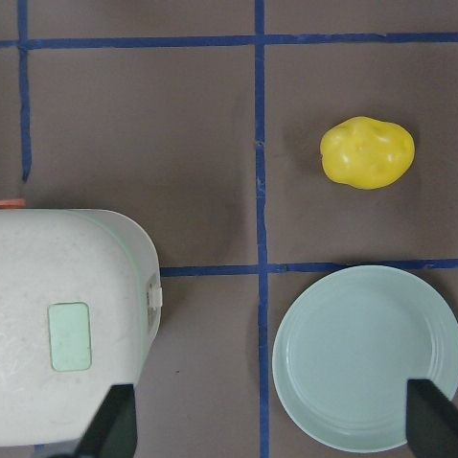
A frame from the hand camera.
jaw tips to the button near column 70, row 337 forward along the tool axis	0.130 m
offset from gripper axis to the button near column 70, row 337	0.121 m left, then 0.024 m down
